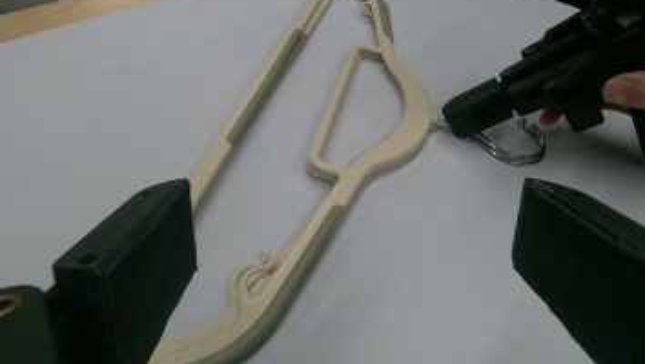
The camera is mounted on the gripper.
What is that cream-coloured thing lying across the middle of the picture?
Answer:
It's a clothes hanger.
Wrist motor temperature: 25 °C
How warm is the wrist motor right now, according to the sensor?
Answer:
The wrist motor is at 25 °C.
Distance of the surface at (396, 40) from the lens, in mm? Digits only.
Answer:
364
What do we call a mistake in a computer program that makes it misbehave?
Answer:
A bug
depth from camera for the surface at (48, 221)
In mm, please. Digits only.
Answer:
202
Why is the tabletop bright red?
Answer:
It isn't red; it's a pale greyish white.
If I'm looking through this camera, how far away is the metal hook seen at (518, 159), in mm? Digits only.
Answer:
268
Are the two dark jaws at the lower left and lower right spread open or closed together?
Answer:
Spread open
